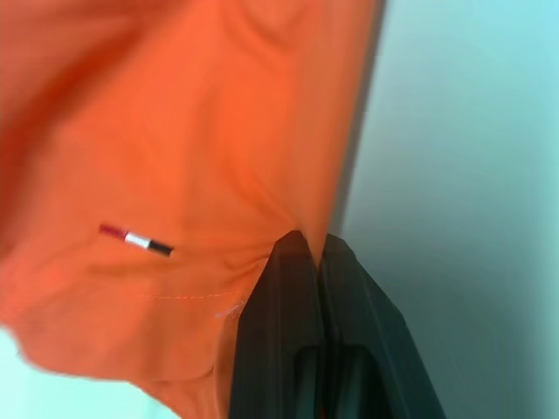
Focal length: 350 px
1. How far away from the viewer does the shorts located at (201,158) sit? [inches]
4.4in
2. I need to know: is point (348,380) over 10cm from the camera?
no
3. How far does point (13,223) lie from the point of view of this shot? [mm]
141mm
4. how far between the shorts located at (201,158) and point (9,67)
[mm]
103mm
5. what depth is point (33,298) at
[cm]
13.4cm
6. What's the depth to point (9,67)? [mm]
142mm
